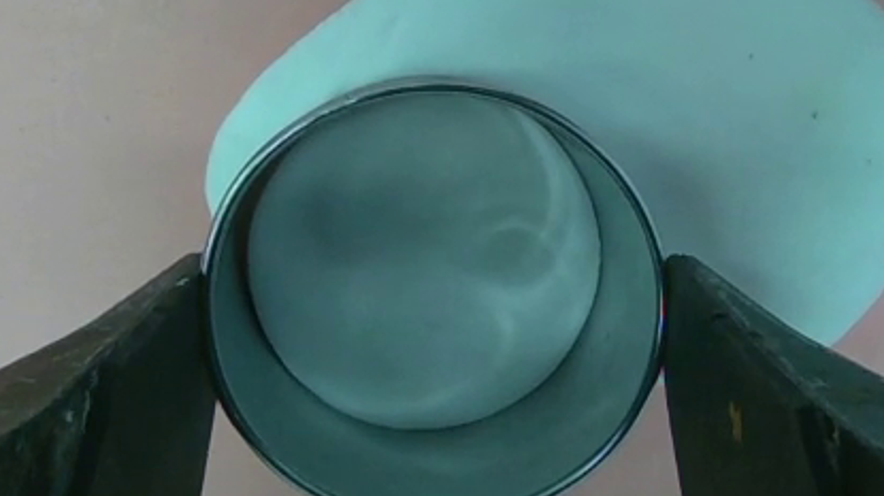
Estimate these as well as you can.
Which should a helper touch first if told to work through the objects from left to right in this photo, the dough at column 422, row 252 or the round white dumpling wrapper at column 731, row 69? the dough
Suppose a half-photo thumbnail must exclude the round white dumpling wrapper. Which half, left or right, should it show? left
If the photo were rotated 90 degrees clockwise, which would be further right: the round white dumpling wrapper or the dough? the round white dumpling wrapper
